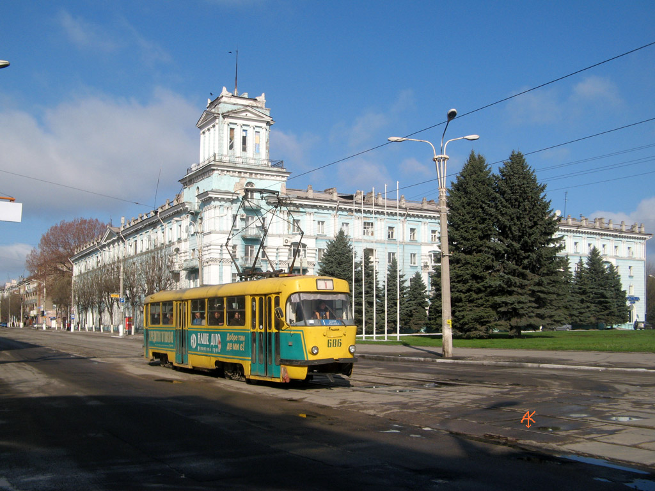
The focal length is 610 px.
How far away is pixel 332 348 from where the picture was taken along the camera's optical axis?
14.5 metres

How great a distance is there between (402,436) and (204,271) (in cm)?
4918

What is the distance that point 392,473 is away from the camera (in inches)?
271

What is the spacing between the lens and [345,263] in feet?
180

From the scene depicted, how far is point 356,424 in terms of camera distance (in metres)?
10.0

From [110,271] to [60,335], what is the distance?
9.89 m

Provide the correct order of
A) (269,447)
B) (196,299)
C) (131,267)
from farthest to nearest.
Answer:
(131,267) > (196,299) > (269,447)

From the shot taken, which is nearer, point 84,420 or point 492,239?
point 84,420

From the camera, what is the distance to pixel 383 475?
6.79 meters

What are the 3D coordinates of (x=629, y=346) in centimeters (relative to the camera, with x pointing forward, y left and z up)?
(2603, -1292, -433)

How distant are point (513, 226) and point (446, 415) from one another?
33351 mm

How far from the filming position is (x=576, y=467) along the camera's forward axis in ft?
23.2

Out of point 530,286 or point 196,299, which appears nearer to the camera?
point 196,299

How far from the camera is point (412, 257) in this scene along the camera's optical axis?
6644cm

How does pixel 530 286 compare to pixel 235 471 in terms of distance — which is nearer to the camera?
pixel 235 471

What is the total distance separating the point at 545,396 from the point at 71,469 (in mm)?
9452

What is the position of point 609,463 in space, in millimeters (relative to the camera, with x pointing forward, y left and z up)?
(7184, -3331, -2577)

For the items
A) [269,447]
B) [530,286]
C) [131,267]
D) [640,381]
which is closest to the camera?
[269,447]

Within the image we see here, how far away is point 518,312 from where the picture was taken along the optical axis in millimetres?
41281

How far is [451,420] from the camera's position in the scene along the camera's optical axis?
10.1 metres

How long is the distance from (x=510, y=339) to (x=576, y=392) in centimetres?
2773

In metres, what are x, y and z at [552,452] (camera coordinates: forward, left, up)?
(7.82, -2.89, -2.66)

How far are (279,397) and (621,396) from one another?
7.22 m
